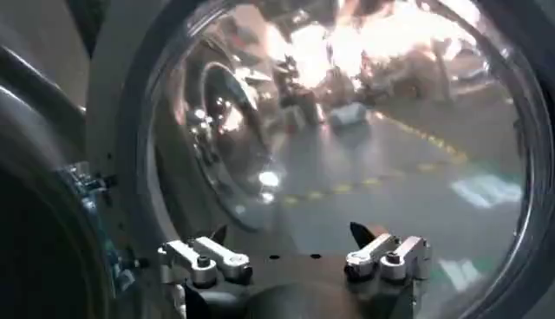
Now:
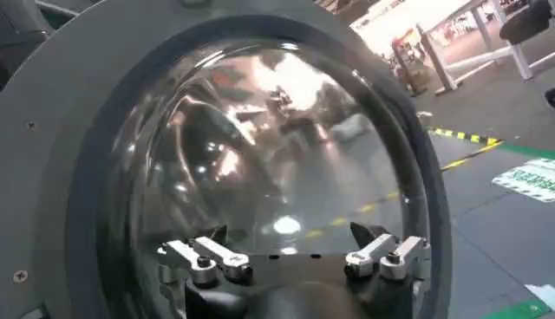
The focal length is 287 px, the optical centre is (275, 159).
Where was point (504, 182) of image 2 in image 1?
[458, 188]
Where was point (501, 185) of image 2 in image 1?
[455, 189]
